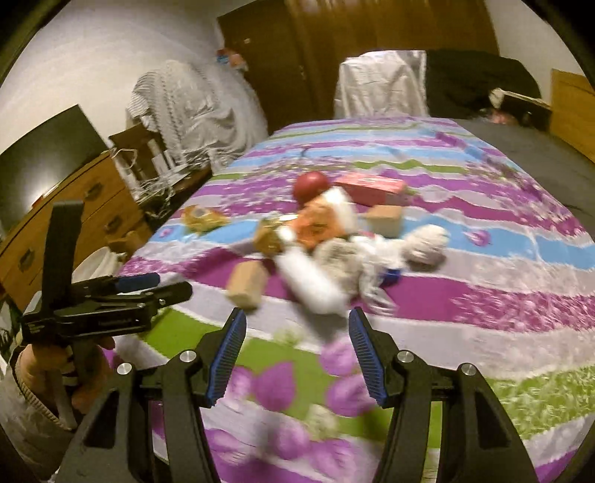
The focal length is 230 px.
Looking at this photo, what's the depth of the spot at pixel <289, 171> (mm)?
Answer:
548 mm
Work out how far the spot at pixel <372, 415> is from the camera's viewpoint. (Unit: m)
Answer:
0.124 m
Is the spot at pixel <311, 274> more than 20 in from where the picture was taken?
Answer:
No
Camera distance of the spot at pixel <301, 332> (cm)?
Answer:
20.1 cm
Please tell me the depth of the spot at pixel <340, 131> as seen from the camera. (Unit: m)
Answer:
0.797 m
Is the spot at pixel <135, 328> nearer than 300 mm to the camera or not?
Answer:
Yes
